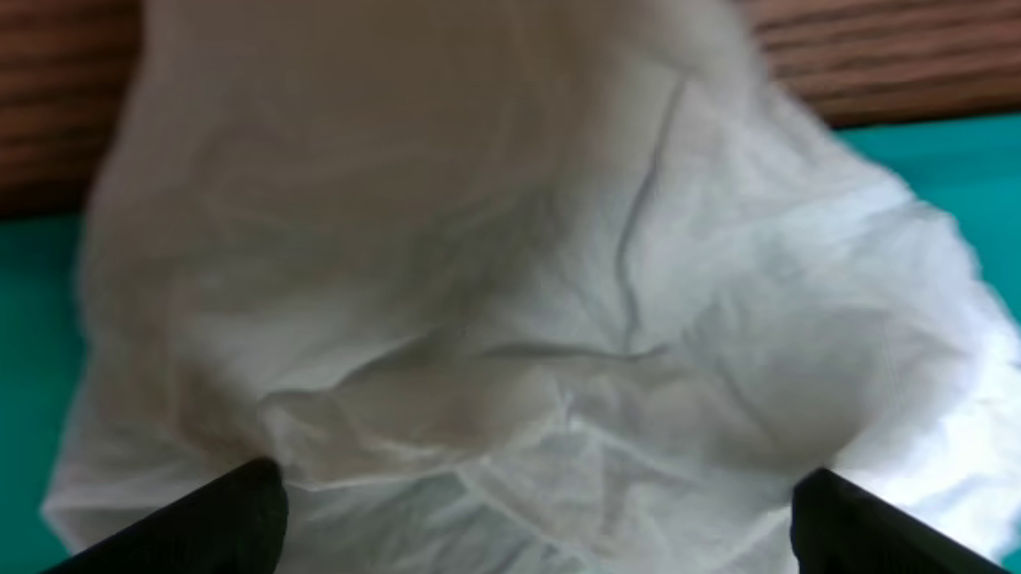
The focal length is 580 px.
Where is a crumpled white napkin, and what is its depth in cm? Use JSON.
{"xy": [559, 287], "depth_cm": 9.4}
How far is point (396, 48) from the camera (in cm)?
8.5
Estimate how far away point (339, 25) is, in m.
0.08
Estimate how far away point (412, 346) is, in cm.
9.8
